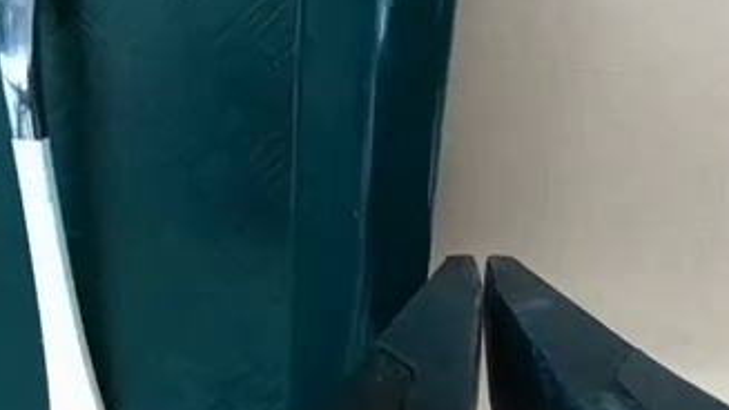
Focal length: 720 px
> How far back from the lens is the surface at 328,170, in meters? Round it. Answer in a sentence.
In this image, the depth of the surface at 328,170 is roughly 0.12 m.
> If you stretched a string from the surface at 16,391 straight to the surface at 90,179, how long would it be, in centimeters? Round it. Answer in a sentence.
distance from the surface at 16,391 to the surface at 90,179 is roughly 4 cm
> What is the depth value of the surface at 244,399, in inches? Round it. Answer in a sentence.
Seen from the camera, the surface at 244,399 lies at a depth of 5 in.
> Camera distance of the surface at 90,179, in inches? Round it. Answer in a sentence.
The surface at 90,179 lies at roughly 5 in from the camera.
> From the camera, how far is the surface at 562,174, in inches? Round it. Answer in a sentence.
The surface at 562,174 lies at roughly 5 in from the camera.
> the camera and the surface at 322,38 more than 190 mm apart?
No.
